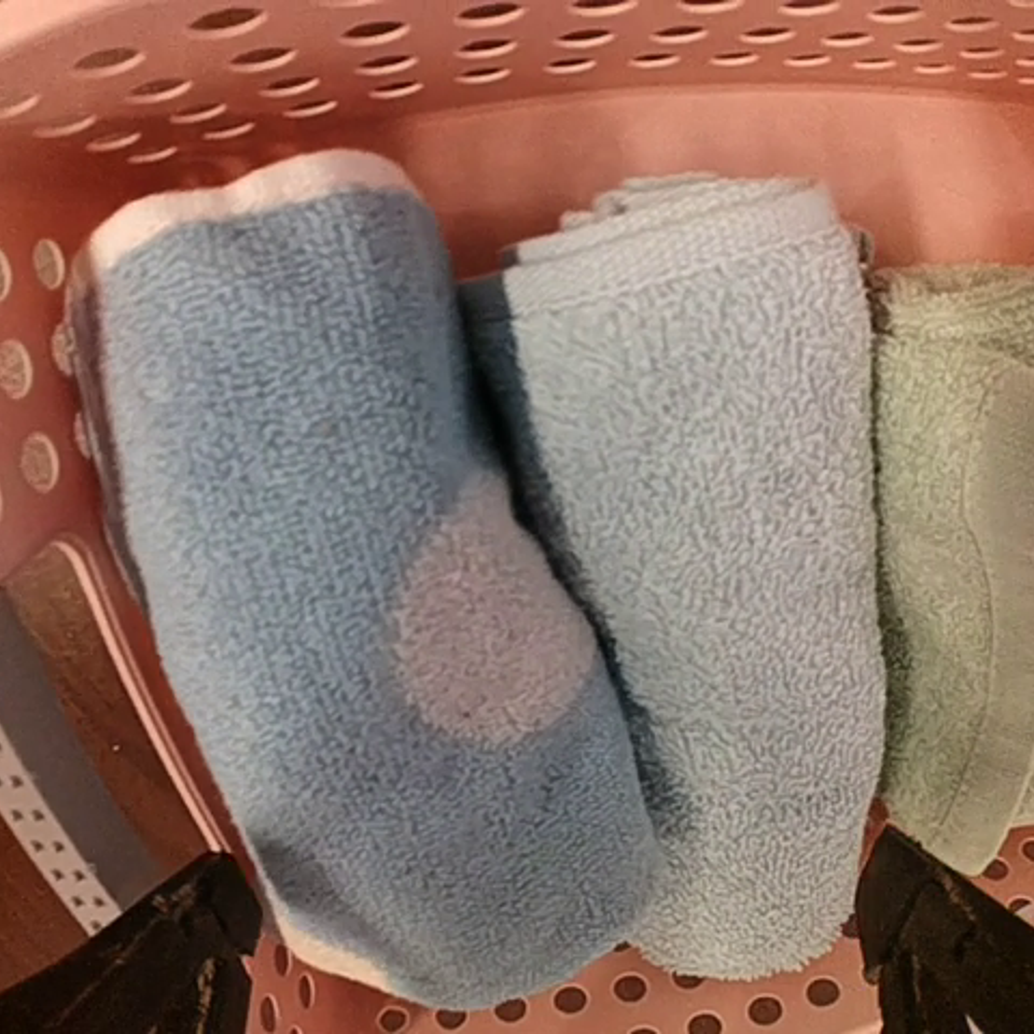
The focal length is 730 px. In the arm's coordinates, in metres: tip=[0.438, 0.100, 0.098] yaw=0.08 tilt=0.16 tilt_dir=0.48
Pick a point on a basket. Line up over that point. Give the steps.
Basket: pixel (957, 119)
Where the gripper would land: (502, 619)
Gap right in the image ~ 0.113 m
Gap up in the image ~ 0.122 m
Image right, in the arm's axes = (cos(yaw), sin(yaw)) = (cos(0.08), sin(0.08)) = (0.997, 0.080)
Image up, in the arm's axes = (-sin(yaw), cos(yaw)) = (-0.080, 0.997)
Move = gap right * image right + gap up * image up = 0.113 * (0.997, 0.080) + 0.122 * (-0.080, 0.997) = (0.103, 0.131) m
Goal = tip + move = (0.438, 0.100) + (0.103, 0.131) = (0.541, 0.231) m
Length of the move = sqrt(0.103**2 + 0.131**2) = 0.167 m
Lined up before the move (within 0.02 m)? 0.167 >= 0.02, so no
